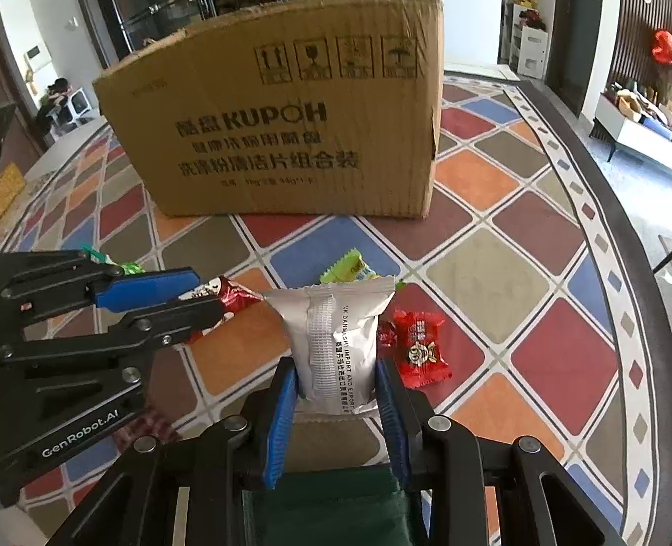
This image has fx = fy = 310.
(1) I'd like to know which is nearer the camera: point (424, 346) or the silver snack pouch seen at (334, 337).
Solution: the silver snack pouch seen at (334, 337)
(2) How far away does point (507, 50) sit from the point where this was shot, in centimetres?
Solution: 240.8 centimeters
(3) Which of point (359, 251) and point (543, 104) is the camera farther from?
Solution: point (543, 104)
